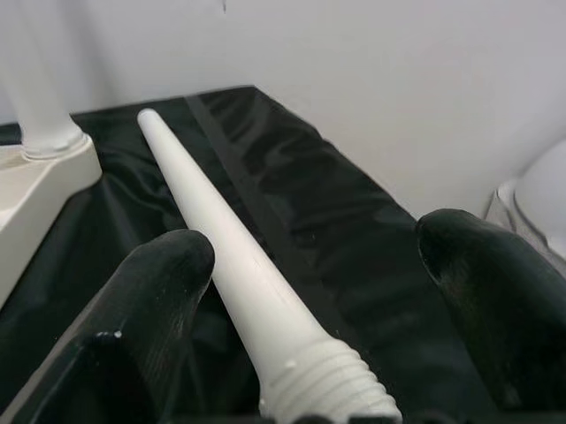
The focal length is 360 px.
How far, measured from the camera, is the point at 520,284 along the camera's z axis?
65 mm

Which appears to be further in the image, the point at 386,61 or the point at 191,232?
the point at 386,61

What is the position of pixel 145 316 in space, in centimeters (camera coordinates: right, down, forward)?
(-2.5, 2.0, 6.4)

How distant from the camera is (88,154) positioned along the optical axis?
13.19 inches

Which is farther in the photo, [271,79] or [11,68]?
[271,79]

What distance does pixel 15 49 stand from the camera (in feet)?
0.912

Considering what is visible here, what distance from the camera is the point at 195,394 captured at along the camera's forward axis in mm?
174

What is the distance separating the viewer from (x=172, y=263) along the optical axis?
0.077m

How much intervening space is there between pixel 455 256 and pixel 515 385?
27 millimetres

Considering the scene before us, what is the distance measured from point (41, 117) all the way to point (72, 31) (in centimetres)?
16.7

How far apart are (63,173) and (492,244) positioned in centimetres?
34.8

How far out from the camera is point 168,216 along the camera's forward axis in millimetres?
303

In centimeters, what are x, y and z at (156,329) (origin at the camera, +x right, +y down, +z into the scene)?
(-2.4, 2.3, 6.5)

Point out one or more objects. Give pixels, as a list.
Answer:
- loose leg (230, 255)

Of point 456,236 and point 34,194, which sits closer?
point 456,236

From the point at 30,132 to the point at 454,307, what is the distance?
14.06 inches

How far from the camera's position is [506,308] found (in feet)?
0.216

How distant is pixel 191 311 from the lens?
8.3cm
